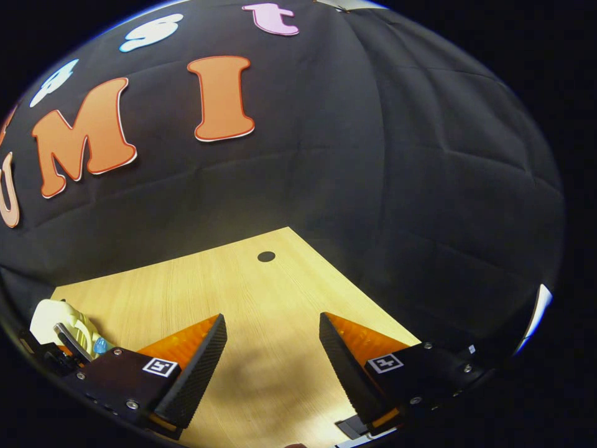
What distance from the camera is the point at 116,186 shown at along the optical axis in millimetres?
348

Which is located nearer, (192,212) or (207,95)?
(207,95)

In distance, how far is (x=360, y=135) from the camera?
0.549 m

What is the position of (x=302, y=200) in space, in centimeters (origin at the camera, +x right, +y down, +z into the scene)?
(1.5, -9.1, 69.0)

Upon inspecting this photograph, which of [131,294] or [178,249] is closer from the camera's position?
[131,294]

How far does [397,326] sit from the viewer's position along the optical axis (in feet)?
1.008

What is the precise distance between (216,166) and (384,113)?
1.737ft

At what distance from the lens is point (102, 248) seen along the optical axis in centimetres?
39.3

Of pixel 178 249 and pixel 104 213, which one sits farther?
pixel 178 249

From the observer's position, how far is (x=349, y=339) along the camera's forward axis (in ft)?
0.335

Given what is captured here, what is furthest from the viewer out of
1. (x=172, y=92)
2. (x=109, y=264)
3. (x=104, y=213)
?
(x=109, y=264)

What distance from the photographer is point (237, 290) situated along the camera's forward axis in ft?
1.424

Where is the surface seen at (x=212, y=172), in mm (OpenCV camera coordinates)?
(-226, -161, 485)

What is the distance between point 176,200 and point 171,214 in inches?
1.94

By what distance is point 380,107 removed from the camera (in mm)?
468

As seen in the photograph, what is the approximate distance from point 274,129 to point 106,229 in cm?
60.3

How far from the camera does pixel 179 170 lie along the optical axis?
1.421 feet

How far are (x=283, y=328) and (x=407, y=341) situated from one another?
0.807 ft

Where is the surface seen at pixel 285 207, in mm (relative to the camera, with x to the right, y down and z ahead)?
(-42, -63, 673)

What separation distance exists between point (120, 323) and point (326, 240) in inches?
30.81

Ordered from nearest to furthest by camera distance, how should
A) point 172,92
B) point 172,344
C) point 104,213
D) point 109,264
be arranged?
point 172,344, point 172,92, point 104,213, point 109,264

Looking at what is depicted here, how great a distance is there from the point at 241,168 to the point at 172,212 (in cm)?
24.2

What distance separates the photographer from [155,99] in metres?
0.297
